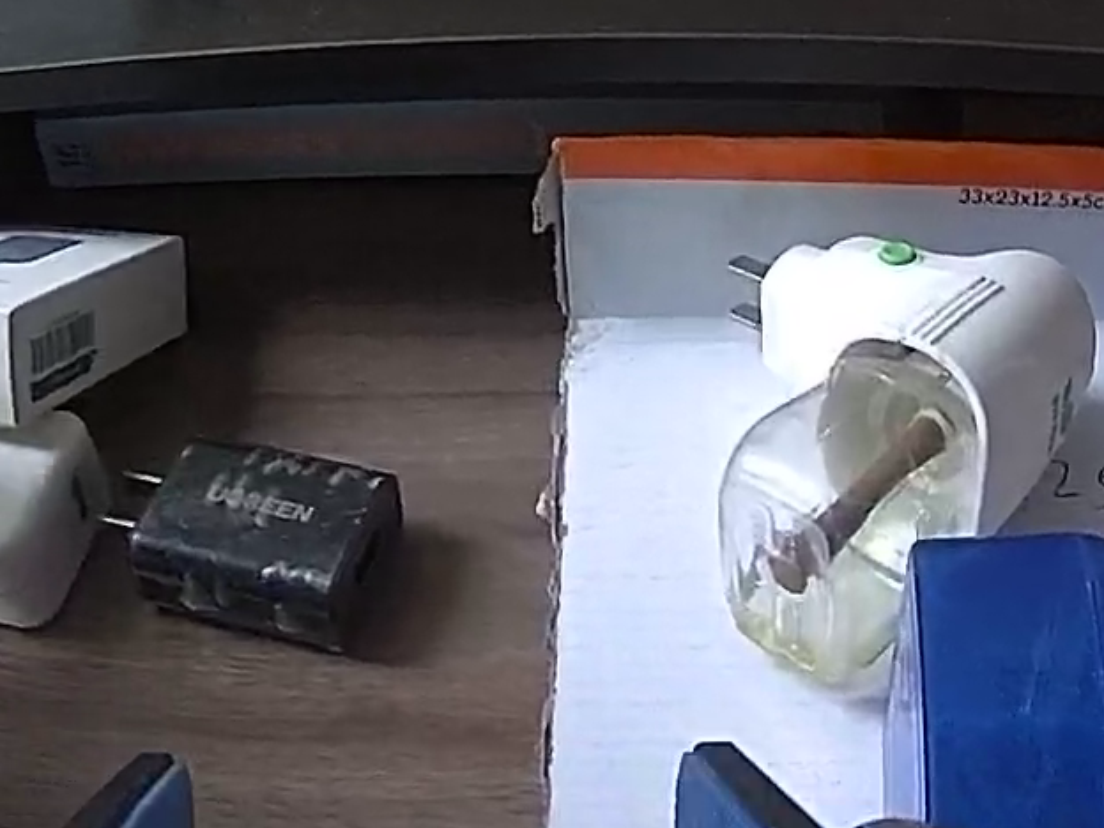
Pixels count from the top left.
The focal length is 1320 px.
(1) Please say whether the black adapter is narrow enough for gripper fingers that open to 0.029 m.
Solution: no
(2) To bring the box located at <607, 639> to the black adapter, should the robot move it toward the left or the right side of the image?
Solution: left
